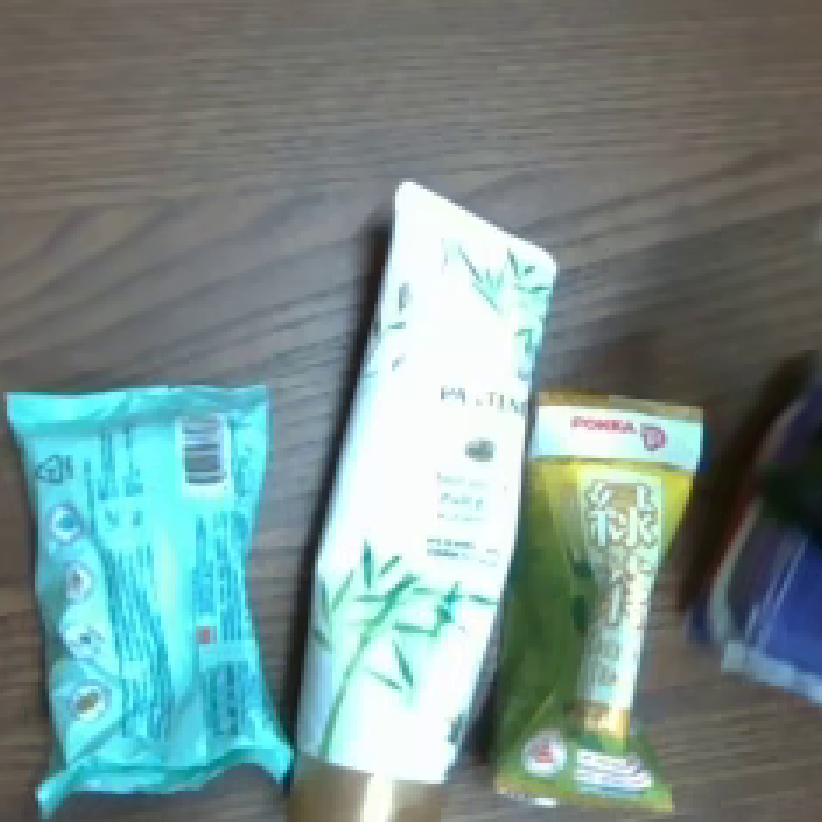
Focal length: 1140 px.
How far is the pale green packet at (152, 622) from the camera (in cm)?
35.9
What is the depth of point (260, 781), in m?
0.38
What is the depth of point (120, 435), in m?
0.37
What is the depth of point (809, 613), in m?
0.35
